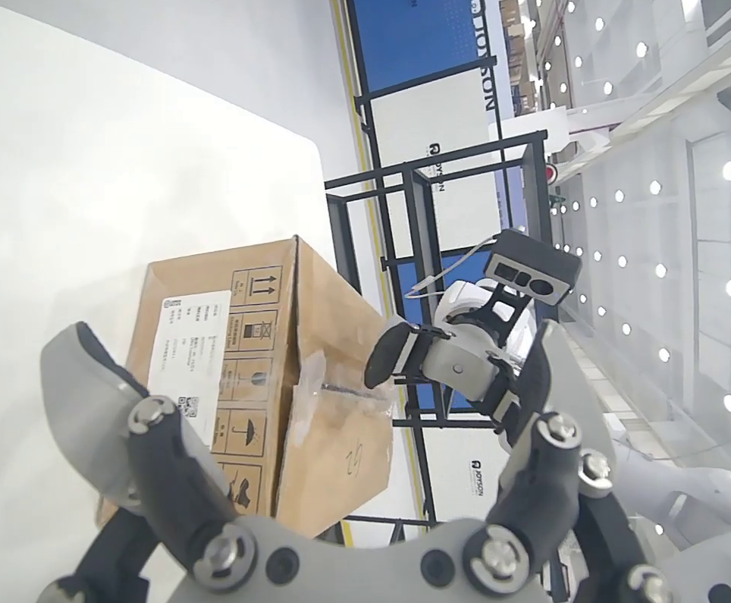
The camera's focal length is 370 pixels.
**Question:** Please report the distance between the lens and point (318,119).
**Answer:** 7.7 feet.

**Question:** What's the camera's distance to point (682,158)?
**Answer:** 13.2 feet.

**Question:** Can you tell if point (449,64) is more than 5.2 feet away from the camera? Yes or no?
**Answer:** Yes.

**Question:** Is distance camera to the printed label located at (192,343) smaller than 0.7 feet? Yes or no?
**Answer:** No.

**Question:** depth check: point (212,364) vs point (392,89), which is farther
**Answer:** Point (392,89).

